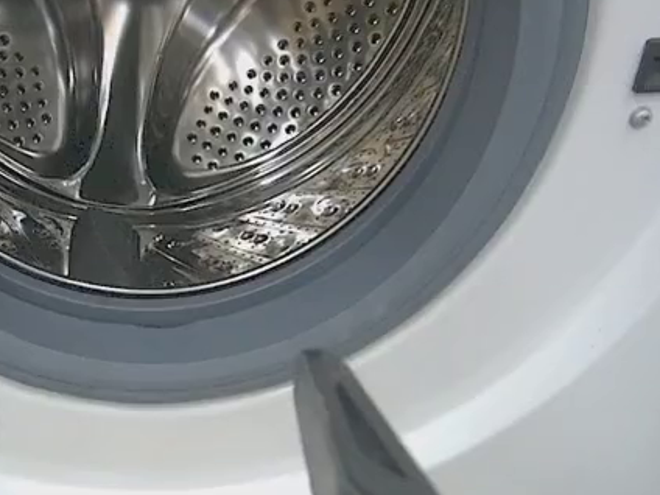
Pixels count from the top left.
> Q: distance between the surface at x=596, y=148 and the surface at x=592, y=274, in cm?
6.6
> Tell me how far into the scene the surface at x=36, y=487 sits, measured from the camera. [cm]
40.5
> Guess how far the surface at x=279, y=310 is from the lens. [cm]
42.0
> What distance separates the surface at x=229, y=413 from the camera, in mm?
410
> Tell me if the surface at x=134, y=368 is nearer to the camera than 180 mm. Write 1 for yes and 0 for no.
0
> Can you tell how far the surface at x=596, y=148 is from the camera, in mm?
370
